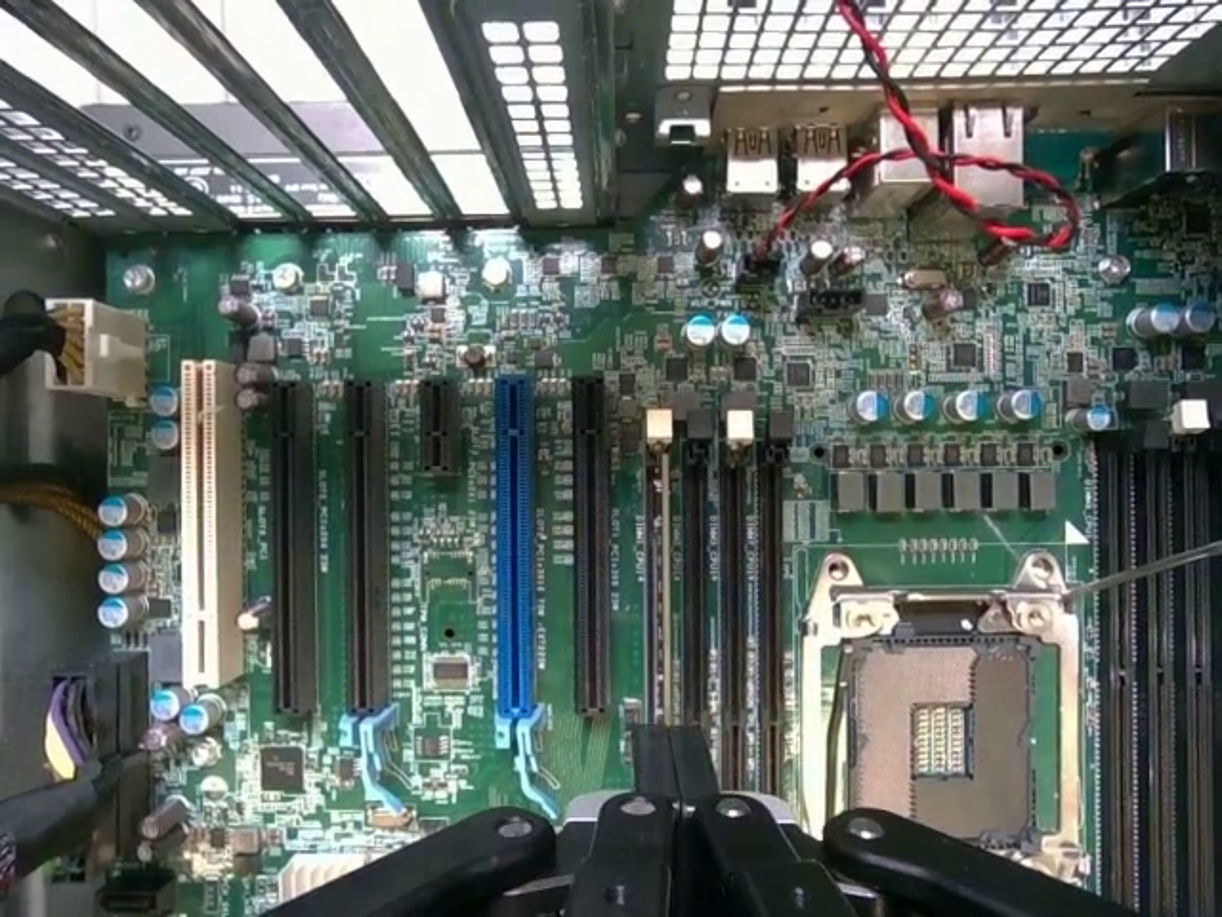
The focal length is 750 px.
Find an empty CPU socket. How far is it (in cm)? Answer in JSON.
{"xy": [946, 734], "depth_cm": 20.5}
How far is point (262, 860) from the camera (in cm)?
20.9
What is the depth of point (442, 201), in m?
0.19
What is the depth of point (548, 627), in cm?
20.8
